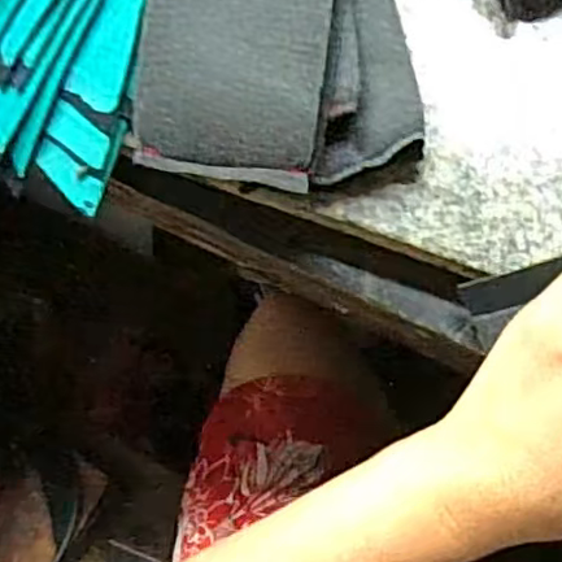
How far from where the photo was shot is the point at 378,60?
34.0 centimetres

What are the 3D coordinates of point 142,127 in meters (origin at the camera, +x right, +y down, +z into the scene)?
(-0.055, -0.062, 0.335)

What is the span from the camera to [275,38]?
0.332 meters

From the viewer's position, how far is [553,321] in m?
0.275

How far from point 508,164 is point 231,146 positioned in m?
0.116

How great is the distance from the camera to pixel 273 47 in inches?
13.06

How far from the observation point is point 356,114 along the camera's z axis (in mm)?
334

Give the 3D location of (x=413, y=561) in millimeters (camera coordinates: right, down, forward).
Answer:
(49, 103, 271)

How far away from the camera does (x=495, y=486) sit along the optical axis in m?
0.263

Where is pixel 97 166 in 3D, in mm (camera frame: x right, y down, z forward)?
(-79, -49, 359)

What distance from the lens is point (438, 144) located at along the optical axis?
33.5 cm

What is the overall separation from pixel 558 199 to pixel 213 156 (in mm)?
144

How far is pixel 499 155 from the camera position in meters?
0.328

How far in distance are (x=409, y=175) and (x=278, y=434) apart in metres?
0.245

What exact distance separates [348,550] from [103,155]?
203 millimetres

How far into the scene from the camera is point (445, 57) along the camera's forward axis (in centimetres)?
34.7

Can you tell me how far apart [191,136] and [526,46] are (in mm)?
152
